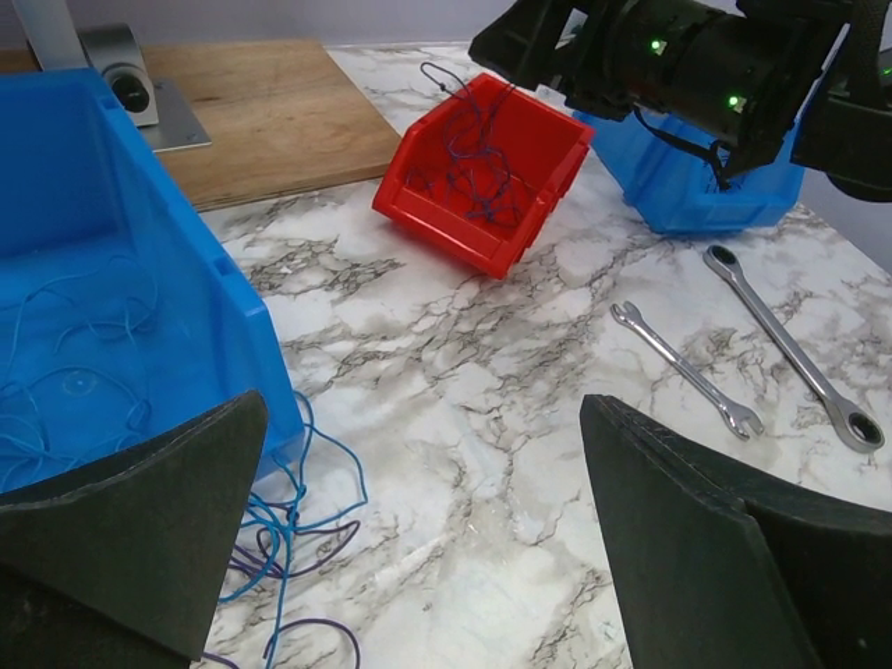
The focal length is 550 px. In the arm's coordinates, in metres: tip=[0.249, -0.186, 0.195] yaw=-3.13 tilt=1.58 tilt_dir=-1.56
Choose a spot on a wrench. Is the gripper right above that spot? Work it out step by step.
Wrench: at (739, 417)
Where the gripper would land: (350, 595)
Gap right in the image ≈ 0.285 m
Gap up in the image ≈ 0.148 m
Image right, in the arm's axes = (cos(yaw), sin(yaw)) = (cos(-3.13), sin(-3.13)) = (-1.000, -0.012)
Image up, in the arm's axes = (-sin(yaw), cos(yaw)) = (0.012, -1.000)
Move = gap right × image right + gap up × image up = 0.285 × (-1.000, -0.012) + 0.148 × (0.012, -1.000) = (-0.283, -0.151) m
Target = tip + move = (0.249, -0.186) + (-0.283, -0.151) = (-0.034, -0.337) m
Length of the move = √((-0.283)² + (-0.151)²) = 0.321 m
Lined up (within 0.02 m)? 0.321 ≥ 0.02, so no
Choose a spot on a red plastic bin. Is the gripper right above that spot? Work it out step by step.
Red plastic bin: at (544, 142)
Where the gripper would land: (350, 595)
Gap right in the image ≈ 0.128 m
Gap up in the image ≈ 0.388 m
Image right, in the arm's axes = (cos(yaw), sin(yaw)) = (cos(-3.13), sin(-3.13)) = (-1.000, -0.012)
Image up, in the arm's axes = (-sin(yaw), cos(yaw)) = (0.012, -1.000)
Move = gap right × image right + gap up × image up = 0.128 × (-1.000, -0.012) + 0.388 × (0.012, -1.000) = (-0.123, -0.390) m
Target = tip + move = (0.249, -0.186) + (-0.123, -0.390) = (0.126, -0.576) m
Length of the move = √((-0.123)² + (-0.390)²) = 0.409 m
Lined up (within 0.02 m)? 0.409 ≥ 0.02, so no
